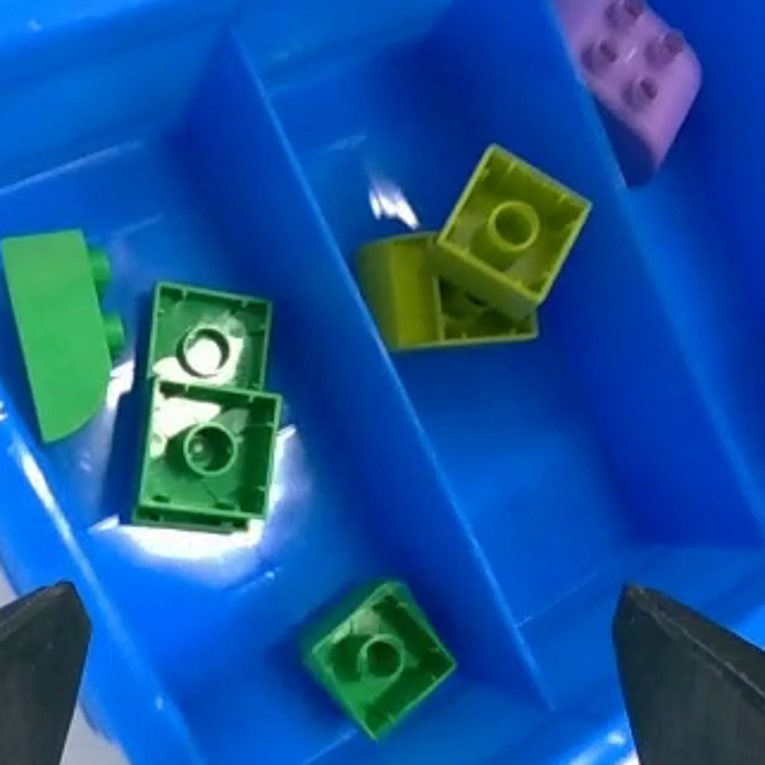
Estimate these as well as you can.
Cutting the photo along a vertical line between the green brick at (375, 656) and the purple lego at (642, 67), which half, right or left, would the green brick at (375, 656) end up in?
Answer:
Left
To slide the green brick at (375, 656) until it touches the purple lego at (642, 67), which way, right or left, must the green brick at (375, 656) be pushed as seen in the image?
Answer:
Right
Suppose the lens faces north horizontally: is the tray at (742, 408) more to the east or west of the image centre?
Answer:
East
